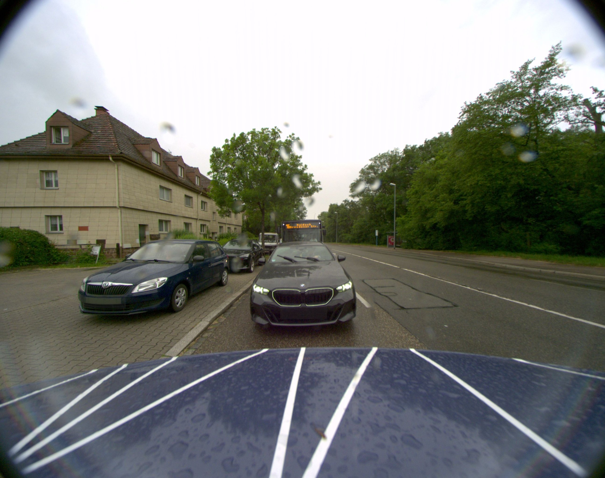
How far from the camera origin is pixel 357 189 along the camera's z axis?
167ft

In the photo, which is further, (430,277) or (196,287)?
(430,277)

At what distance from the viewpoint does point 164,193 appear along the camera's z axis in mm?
17223

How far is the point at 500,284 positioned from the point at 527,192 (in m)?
14.5

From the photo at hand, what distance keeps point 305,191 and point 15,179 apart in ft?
56.5

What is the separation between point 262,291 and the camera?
361 cm

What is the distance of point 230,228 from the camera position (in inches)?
1370

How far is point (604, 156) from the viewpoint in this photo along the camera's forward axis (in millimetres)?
11107

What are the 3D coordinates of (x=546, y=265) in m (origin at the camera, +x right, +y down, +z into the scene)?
(14.06, 1.39, 12.30)

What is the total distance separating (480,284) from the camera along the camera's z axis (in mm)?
7203

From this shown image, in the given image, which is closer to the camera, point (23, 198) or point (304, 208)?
point (23, 198)

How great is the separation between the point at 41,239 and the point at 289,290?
51.6 ft

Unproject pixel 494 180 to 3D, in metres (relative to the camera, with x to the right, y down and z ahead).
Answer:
(12.69, -4.06, 14.18)

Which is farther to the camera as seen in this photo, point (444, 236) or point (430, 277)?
point (444, 236)

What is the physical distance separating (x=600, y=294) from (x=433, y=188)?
2189cm

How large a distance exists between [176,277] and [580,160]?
20.6m

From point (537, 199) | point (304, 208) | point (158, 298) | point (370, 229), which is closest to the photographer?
point (158, 298)

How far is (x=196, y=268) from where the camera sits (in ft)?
15.8

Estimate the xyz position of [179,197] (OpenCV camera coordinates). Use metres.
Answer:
(-11.10, -3.95, 18.95)

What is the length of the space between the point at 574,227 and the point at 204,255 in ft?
73.8

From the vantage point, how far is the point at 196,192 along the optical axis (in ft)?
71.8

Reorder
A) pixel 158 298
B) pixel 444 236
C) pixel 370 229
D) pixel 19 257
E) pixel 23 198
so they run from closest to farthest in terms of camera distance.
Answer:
pixel 158 298, pixel 19 257, pixel 23 198, pixel 444 236, pixel 370 229

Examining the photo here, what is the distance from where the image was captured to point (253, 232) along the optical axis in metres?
38.1
